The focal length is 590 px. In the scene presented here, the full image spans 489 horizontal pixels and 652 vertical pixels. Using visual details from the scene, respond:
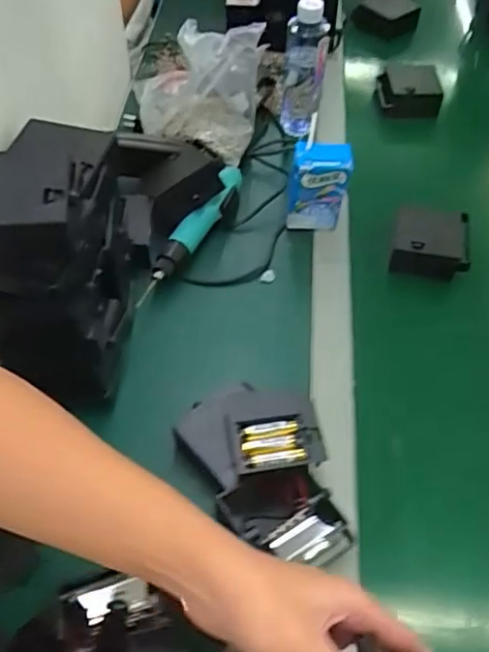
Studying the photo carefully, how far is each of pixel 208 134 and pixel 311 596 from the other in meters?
0.639

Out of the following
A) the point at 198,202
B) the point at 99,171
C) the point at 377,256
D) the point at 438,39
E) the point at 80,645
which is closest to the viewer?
the point at 80,645

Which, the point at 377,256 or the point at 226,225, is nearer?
the point at 226,225

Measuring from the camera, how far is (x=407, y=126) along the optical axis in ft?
3.109

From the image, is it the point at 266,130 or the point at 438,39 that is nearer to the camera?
the point at 266,130

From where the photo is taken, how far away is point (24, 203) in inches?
17.08

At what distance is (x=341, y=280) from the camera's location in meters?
0.727

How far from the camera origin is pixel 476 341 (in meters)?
1.076

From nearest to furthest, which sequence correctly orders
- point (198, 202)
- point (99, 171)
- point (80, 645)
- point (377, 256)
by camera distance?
1. point (80, 645)
2. point (99, 171)
3. point (198, 202)
4. point (377, 256)

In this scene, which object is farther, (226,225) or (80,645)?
(226,225)

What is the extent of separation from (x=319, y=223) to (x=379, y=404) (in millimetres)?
587

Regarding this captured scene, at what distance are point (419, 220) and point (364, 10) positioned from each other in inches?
22.49

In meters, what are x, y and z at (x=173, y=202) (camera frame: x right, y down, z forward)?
(-0.086, -0.150, 0.727)

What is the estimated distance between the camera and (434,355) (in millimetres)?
1130

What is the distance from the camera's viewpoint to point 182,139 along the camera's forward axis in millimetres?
788

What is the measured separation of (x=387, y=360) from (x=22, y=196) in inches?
34.72

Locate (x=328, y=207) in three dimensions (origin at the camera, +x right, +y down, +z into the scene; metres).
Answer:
(0.106, -0.149, 0.741)

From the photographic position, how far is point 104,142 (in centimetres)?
55.7

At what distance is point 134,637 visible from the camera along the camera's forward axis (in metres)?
0.463

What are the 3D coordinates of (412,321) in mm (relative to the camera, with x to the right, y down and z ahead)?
(320, -8, 1118)

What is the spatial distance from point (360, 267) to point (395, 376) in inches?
10.19

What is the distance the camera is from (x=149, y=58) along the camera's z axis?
106.1 cm

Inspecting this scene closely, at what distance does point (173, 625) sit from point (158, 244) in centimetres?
40.5
